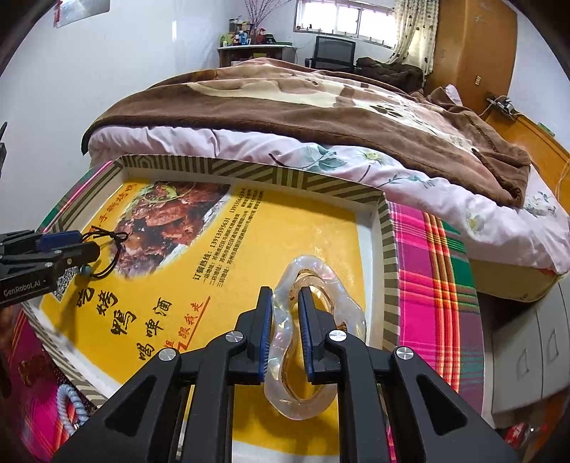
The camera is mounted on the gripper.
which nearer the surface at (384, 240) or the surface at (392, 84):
the surface at (384, 240)
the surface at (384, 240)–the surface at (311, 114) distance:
19 in
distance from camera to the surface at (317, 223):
8 in
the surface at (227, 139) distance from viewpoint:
16 in
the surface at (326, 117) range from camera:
20 in
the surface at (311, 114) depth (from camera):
20 in
